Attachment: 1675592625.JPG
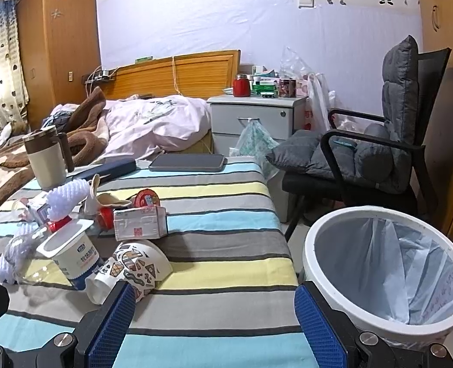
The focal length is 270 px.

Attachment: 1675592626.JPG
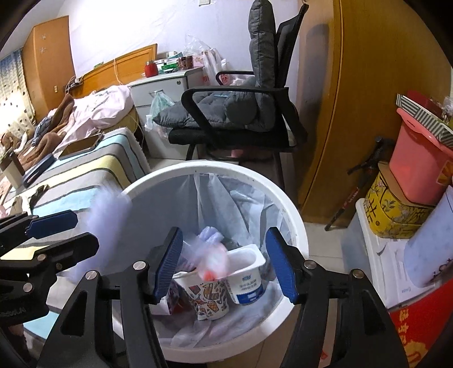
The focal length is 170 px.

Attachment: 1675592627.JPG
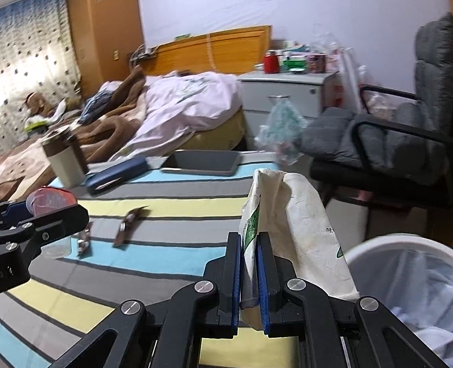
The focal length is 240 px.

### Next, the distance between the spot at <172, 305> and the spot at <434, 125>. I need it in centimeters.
60.9 centimeters

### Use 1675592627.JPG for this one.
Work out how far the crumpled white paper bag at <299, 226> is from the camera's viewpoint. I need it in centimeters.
12.5 centimeters

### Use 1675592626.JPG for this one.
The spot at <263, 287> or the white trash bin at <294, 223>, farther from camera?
the spot at <263, 287>

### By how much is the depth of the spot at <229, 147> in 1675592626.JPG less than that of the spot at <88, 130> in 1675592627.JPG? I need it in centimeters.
48.1 centimeters

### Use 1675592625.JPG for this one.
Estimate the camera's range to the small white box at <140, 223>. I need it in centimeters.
27.3 centimeters

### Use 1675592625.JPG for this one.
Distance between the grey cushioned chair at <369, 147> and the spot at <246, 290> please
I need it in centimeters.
57.2 centimeters

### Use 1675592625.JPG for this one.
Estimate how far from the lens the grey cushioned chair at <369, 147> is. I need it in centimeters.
63.4 centimeters

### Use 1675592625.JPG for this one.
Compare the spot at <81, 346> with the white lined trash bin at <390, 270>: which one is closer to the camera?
the spot at <81, 346>

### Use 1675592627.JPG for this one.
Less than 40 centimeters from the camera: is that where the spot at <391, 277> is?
yes

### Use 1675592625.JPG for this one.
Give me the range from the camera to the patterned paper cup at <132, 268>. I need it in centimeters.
23.8 centimeters

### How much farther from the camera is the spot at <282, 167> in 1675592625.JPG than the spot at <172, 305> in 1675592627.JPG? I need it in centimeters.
70.7 centimeters

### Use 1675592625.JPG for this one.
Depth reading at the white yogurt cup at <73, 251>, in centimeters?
22.0 centimeters

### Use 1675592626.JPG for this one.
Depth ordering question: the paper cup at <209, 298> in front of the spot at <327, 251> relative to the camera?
yes

